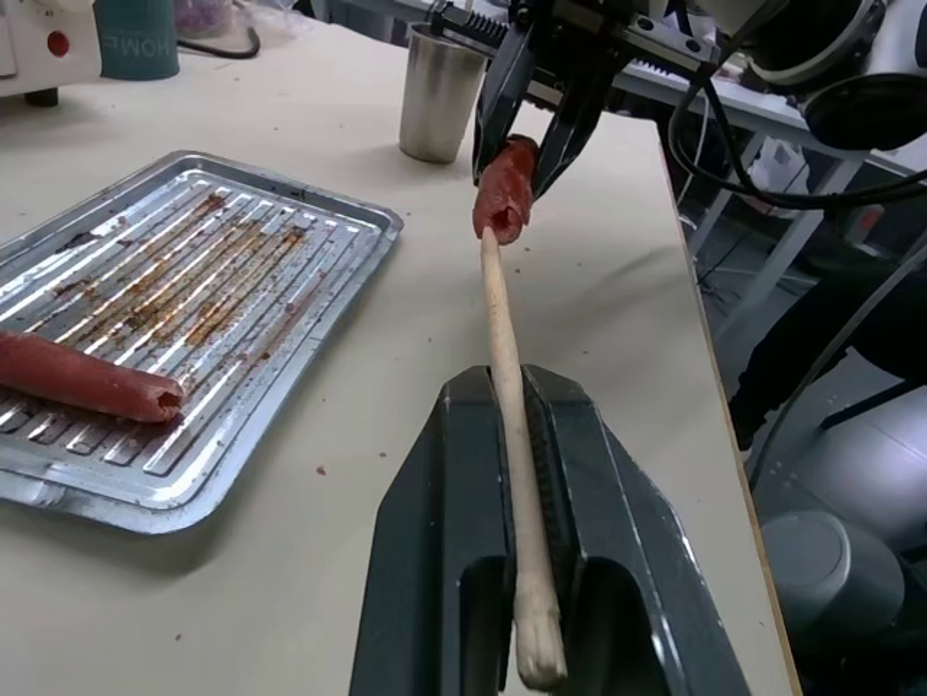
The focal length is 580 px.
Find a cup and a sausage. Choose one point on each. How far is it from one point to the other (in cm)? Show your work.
Cup: at (445, 71), depth ≈ 39.1 cm
Sausage: at (49, 370), depth ≈ 17.9 cm
Gap across the image ≈ 23.2 cm
Depth gap = 39.1 − 17.9 = 21.2 cm
Straight-line distance = √(gap across the image² + depth gap²) = √(23.2² + 21.2²) = 31.4 cm
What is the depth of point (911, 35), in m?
0.276
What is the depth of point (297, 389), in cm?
21.7
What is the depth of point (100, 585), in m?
0.146
